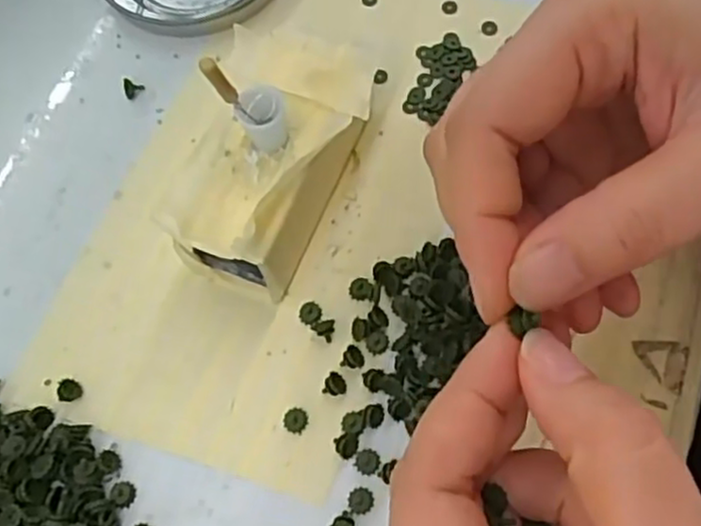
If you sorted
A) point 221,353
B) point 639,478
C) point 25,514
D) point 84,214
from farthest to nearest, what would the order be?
point 84,214 → point 221,353 → point 25,514 → point 639,478

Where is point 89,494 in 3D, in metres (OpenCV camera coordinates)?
(-0.075, 0.066, 0.213)

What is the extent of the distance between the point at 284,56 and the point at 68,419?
131 mm

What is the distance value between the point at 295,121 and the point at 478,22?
9.2 centimetres

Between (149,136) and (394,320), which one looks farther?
(149,136)

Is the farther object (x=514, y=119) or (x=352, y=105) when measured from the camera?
(x=352, y=105)

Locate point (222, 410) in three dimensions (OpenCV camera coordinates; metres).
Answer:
(-0.038, 0.045, 0.222)

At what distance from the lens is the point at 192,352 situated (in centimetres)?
23.1

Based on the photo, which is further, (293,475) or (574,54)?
(293,475)

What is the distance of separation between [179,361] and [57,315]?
4.5 cm

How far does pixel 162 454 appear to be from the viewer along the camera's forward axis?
0.219 m

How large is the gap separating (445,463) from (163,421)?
0.107 m

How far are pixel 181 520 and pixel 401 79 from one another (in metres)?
0.164

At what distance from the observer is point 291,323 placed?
231mm

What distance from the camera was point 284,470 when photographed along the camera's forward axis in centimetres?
21.5

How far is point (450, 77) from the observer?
0.846 feet

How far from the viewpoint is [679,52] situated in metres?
0.154

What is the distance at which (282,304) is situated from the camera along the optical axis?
0.767ft

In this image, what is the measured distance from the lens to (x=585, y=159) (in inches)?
7.71

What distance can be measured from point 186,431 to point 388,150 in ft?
0.374

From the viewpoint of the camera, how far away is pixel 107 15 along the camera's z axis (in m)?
0.282

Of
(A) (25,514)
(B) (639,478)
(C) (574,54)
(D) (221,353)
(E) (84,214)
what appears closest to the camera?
(B) (639,478)

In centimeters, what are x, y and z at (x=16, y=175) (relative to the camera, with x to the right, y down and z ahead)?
(-11.9, -3.1, 26.2)
